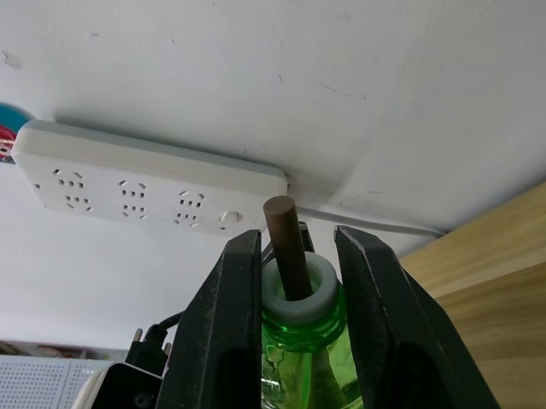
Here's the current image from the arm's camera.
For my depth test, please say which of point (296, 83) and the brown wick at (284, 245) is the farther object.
Point (296, 83)
